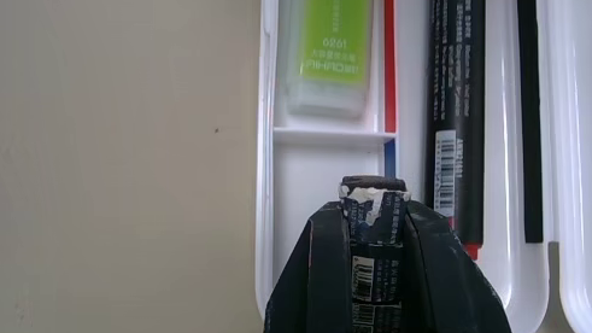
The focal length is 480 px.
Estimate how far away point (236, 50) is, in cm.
14.6
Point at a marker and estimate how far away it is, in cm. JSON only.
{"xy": [456, 34], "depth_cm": 14.5}
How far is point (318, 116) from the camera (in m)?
0.14
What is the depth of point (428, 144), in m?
0.15
